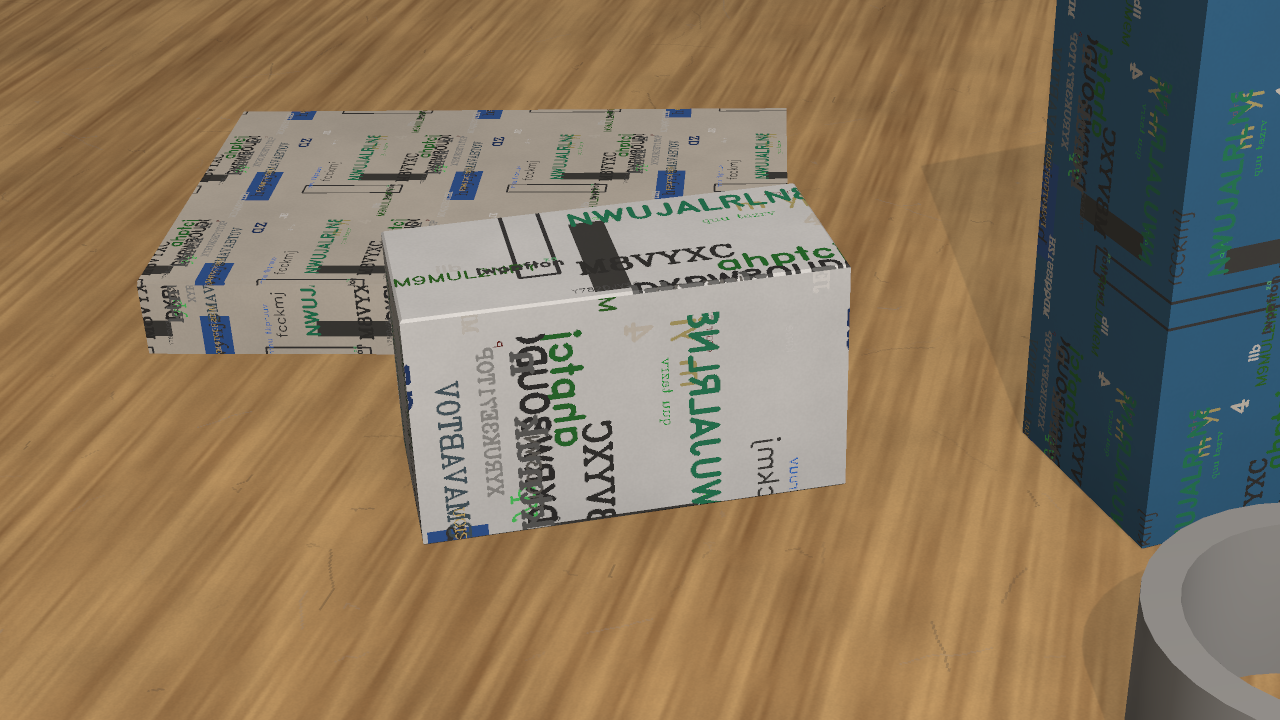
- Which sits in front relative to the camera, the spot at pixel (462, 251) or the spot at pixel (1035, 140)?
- The nearer one is the spot at pixel (462, 251).
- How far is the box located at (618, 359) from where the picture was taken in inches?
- Roughly 21.5 in.
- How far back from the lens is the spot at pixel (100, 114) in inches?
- 34.2 in.
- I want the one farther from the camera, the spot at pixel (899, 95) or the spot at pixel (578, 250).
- The spot at pixel (899, 95) is further away.
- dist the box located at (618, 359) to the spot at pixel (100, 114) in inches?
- Estimated: 16.4 in.
